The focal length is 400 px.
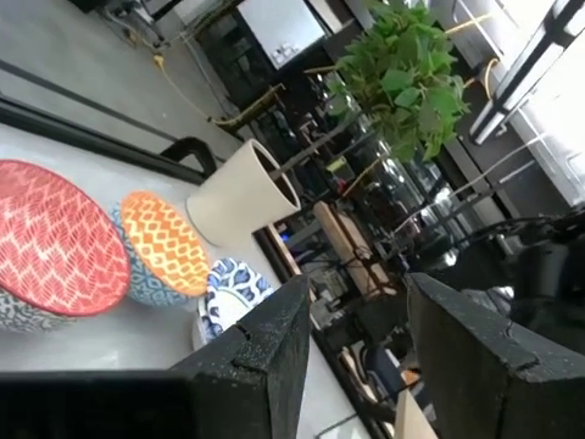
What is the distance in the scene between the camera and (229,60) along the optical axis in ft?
13.761

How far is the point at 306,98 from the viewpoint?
12.551 ft

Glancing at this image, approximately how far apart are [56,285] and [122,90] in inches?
99.98

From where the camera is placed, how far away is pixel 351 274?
207.7 cm

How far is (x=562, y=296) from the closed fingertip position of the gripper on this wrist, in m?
0.258

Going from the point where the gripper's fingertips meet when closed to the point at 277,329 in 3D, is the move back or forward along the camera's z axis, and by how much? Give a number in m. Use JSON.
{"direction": "back", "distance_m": 0.036}

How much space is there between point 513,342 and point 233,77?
14.480ft

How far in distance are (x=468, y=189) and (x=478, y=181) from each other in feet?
0.432

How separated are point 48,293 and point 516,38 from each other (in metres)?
4.190

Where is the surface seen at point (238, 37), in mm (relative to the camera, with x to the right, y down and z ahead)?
(-560, -1909, 4195)

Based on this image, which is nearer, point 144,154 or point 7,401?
point 7,401

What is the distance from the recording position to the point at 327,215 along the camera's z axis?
6.883 feet

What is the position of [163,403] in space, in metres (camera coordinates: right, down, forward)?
(-0.011, 0.016, 0.036)

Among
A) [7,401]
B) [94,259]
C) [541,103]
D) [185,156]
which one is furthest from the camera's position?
[541,103]

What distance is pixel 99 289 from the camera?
30.9 cm

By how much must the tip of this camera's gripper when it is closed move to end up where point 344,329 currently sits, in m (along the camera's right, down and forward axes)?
(0.085, 0.198, 0.663)

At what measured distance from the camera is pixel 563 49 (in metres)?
2.031

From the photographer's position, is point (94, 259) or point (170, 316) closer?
point (94, 259)

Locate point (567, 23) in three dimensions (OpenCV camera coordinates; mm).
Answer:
(1352, -964, 1830)

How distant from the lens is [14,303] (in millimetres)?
225

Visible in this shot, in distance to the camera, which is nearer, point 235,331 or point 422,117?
point 235,331

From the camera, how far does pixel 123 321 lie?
37.1cm

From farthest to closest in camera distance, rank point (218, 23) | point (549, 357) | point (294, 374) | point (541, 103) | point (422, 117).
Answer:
point (218, 23), point (541, 103), point (422, 117), point (294, 374), point (549, 357)

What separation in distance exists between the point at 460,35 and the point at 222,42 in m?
2.463

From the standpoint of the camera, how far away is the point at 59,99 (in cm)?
190.0

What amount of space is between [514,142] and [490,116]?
2.731 ft

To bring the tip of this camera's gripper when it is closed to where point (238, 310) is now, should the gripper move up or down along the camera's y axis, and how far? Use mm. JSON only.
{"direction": "down", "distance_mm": 83}
